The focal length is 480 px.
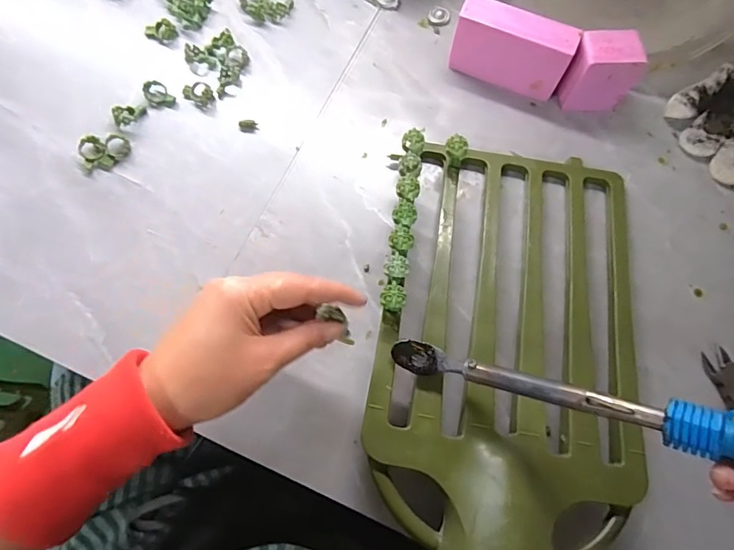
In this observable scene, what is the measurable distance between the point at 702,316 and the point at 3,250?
61.2cm

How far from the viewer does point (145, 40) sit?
0.482 m

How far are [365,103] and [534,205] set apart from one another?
0.632ft

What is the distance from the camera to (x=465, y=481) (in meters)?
0.323

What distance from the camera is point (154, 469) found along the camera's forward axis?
0.541 m

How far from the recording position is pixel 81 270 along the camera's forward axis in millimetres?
415

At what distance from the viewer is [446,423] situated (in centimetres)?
37.9

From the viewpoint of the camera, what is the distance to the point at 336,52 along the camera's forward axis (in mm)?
484

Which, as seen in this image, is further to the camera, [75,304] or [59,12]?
[59,12]

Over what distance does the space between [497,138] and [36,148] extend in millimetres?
436

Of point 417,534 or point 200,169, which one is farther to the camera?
point 200,169

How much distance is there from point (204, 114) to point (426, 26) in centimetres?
25.0

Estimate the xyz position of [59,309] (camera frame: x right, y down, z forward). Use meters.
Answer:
(-0.253, 0.027, 0.403)

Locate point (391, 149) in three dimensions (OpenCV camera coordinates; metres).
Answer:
(0.024, -0.122, 0.455)

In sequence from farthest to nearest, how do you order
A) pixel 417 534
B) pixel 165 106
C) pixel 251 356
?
pixel 165 106, pixel 417 534, pixel 251 356

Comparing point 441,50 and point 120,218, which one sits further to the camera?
point 441,50

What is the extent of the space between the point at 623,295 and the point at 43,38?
0.598 m

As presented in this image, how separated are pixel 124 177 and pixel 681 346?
513mm

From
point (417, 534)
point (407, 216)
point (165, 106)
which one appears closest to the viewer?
point (417, 534)

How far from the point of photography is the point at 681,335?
0.407 metres

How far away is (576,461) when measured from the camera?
0.333m

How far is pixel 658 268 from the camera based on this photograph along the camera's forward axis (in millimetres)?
428

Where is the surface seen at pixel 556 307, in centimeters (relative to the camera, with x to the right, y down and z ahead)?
(16.4, 2.8, 40.8)
